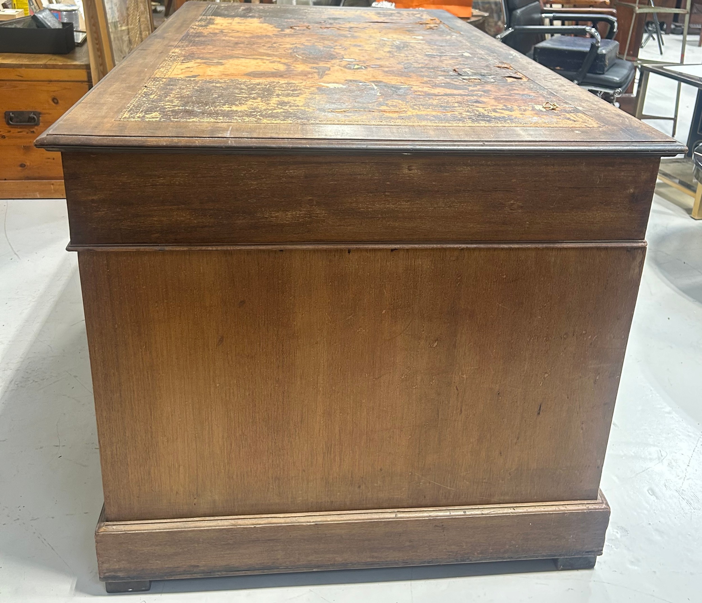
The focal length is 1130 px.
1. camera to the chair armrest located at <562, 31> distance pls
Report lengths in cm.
437.0 centimetres
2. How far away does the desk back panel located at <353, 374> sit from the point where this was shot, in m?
1.967 metres
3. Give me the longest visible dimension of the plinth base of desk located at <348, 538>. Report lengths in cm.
92.8 centimetres
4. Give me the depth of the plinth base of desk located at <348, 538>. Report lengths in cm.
206.2 centimetres
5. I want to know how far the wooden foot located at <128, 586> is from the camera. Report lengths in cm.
205.0 centimetres
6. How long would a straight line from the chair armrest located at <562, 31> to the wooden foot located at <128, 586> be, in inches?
120.4 inches
